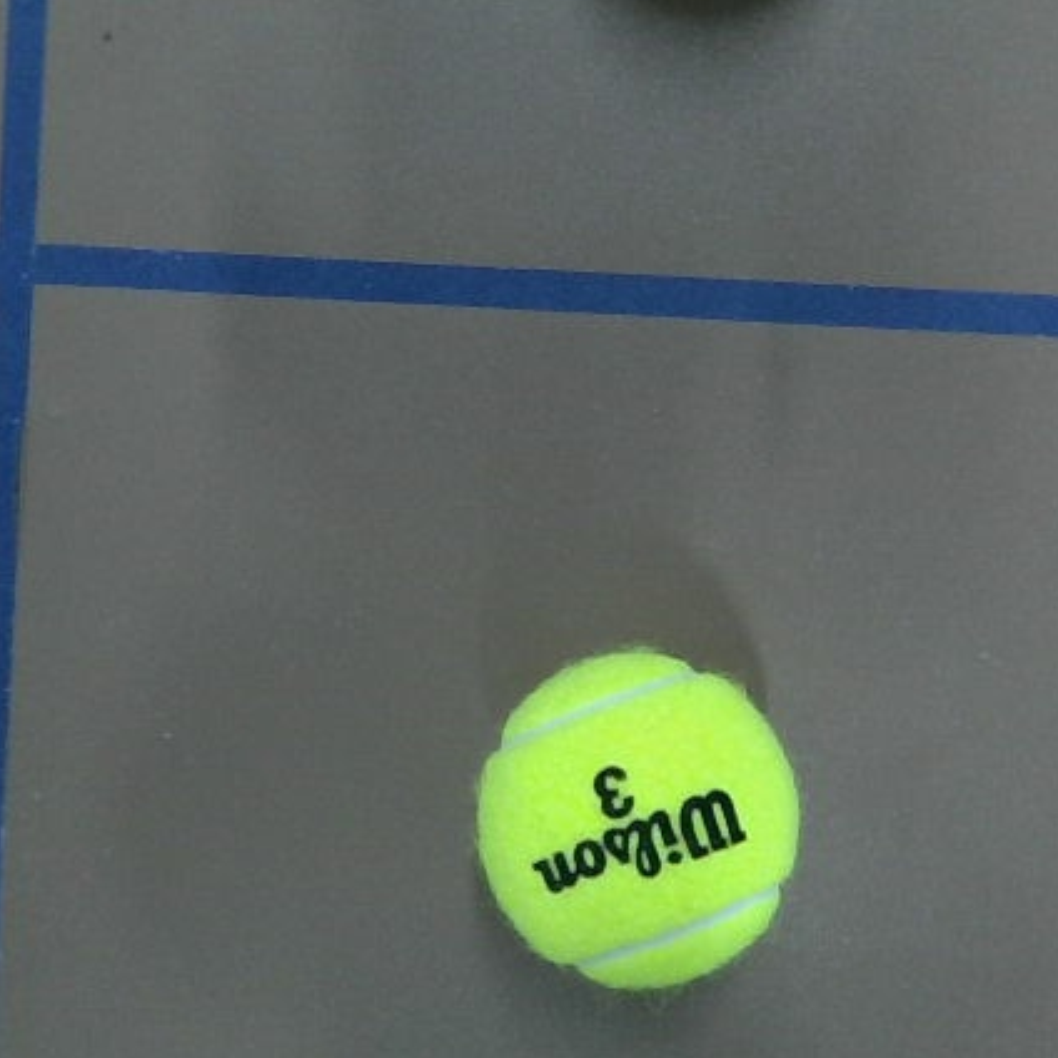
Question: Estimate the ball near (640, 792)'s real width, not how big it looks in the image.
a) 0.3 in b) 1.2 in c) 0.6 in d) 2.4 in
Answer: d) 2.4 in

